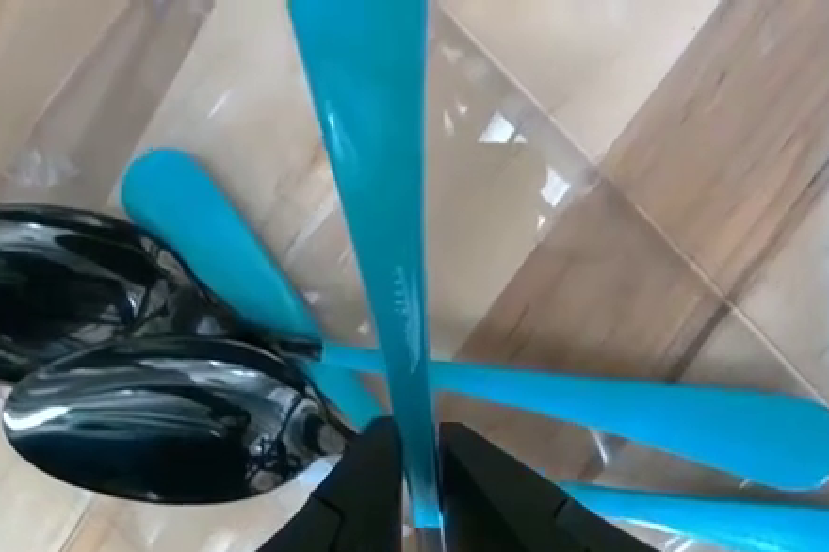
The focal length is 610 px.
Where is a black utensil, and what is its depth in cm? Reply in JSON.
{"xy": [168, 421], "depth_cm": 12.7}
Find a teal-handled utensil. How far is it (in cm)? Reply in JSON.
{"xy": [767, 436], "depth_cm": 12.8}
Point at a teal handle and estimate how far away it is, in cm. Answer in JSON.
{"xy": [801, 535], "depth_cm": 13.2}
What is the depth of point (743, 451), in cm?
12.9
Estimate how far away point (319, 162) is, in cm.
13.2
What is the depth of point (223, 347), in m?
0.129
